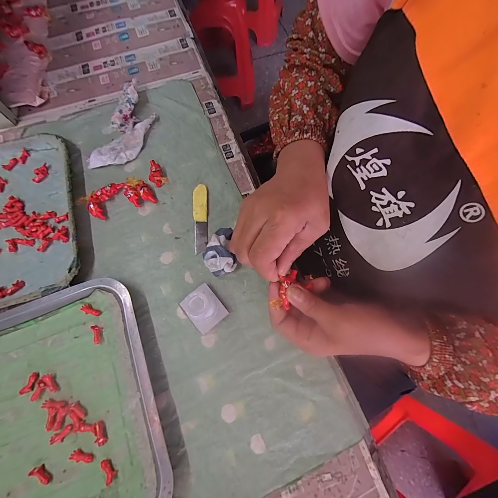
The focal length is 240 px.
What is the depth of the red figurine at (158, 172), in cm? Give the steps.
Edges: (150, 160), (164, 184)
Real size parallel to the image plane ≈ 4.3 cm
Apparent size = √((164 − 150)² + (184 − 160)²) = 28 px
Depth = focal length × real size ÷ apparent size = 240 × 4.3 ÷ 28 = 36.9 cm
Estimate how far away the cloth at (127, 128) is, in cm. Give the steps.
Edges: (135, 80), (91, 168)
Real size parallel to the image plane ≈ 16.0 cm
Apparent size = √((135 − 91)² + (168 − 80)²) = 98 px
Depth = focal length × real size ÷ apparent size = 240 × 16.0 ÷ 98 = 39.2 cm
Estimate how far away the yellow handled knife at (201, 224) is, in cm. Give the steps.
Edges: (200, 184), (200, 253)
Real size parallel to the image plane ≈ 9.9 cm
Apparent size = 253 − 184 = 69 px
Depth = focal length × real size ÷ apparent size = 240 × 9.9 ÷ 69 = 34.4 cm
